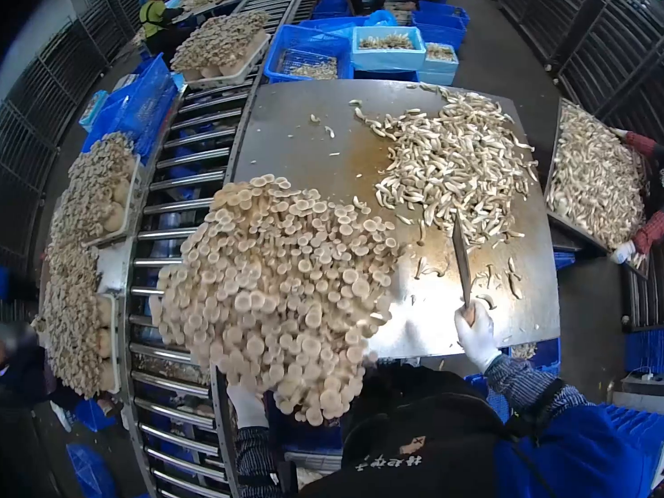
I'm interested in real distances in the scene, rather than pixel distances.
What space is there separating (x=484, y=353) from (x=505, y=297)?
0.47m

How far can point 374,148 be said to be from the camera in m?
1.00

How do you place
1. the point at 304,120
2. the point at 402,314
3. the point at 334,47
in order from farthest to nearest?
1. the point at 334,47
2. the point at 304,120
3. the point at 402,314

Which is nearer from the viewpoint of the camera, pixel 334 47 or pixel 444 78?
pixel 334 47

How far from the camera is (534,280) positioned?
0.81 m

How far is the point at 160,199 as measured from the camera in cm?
130.7

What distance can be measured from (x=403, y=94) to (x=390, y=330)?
0.99m

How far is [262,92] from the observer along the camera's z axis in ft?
3.73

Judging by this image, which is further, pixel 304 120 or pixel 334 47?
pixel 334 47

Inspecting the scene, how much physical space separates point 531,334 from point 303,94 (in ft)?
4.50

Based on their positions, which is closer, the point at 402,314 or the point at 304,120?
the point at 402,314

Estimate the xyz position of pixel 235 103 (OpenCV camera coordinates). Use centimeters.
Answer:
(-53.8, -75.9, 125.0)

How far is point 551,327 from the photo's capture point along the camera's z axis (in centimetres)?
75.8

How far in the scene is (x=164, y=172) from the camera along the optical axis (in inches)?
47.56

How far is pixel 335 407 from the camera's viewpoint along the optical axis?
1.311 ft

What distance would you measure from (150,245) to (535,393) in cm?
149.3

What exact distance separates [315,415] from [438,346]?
549 millimetres

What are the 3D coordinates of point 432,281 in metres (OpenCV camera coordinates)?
(0.326, 0.107, 0.856)

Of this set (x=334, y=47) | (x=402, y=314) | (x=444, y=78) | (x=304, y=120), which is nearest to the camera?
(x=402, y=314)

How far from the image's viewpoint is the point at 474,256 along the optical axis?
85.9 centimetres

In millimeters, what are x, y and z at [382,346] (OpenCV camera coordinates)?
(155, 312, 835)

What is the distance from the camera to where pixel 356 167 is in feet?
3.22

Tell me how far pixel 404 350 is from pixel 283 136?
923mm
